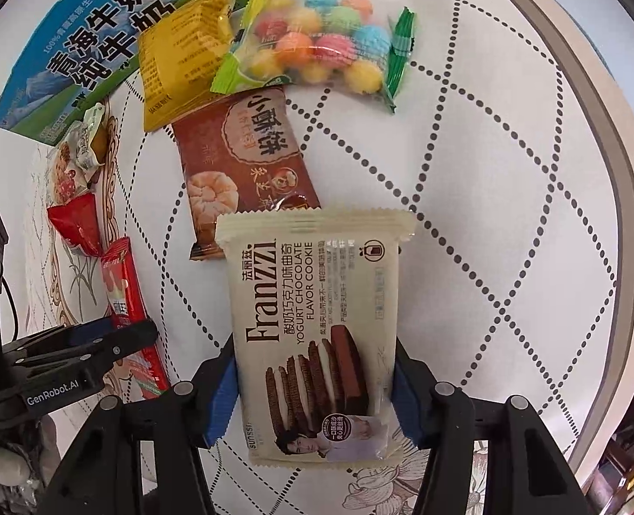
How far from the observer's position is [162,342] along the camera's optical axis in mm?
152

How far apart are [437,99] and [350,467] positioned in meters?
0.163

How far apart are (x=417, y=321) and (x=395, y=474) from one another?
0.338 feet

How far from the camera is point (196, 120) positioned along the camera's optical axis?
123 mm

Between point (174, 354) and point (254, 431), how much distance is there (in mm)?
90

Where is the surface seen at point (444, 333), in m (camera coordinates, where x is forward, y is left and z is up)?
(0.103, -0.055, -0.032)

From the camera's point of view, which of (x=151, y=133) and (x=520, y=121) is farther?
(x=151, y=133)

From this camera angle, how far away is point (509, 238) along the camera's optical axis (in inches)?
3.64

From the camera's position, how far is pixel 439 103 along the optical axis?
96 mm

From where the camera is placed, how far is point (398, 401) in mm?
83

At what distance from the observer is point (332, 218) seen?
0.302ft

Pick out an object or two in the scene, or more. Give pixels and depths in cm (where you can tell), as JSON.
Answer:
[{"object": "brown pastry pack", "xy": [245, 166], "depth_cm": 11.8}, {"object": "cream Franzzi chocolate cookie pack", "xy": [315, 332], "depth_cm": 9.0}, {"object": "yellow bag", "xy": [183, 61], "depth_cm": 10.2}, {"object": "red packet", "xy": [124, 292], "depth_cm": 15.0}, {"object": "blue milk carton", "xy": [83, 47]}]

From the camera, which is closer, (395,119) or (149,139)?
(395,119)

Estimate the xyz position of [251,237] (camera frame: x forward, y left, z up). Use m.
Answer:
(0.093, 0.023, 0.007)

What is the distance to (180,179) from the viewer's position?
0.132m

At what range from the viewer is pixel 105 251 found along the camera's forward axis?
174 millimetres

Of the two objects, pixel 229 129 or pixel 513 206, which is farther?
pixel 229 129

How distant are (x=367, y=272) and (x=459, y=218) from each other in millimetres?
47
